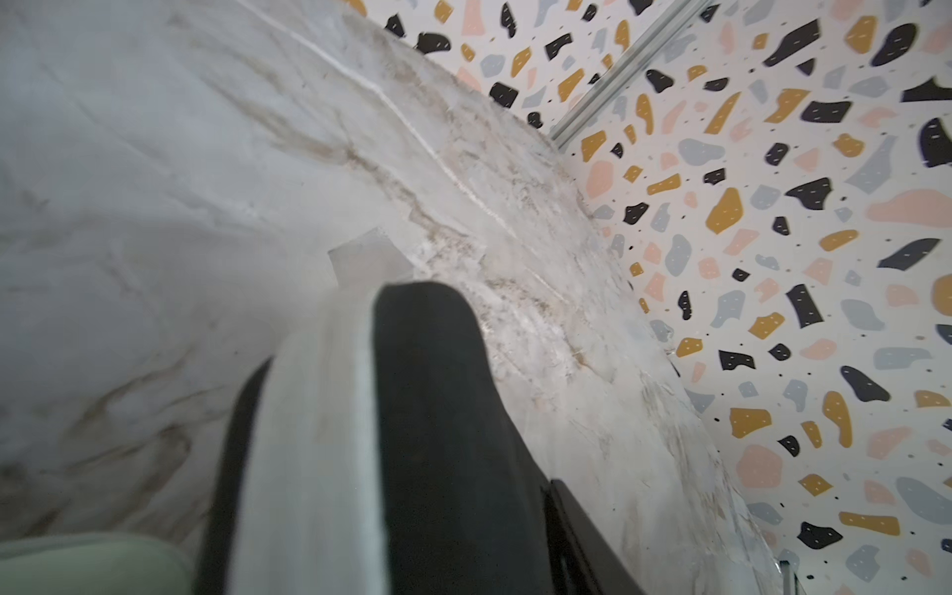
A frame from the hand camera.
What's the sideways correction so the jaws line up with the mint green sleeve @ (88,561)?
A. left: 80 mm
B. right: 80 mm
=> A
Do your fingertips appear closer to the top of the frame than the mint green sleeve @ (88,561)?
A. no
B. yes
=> B
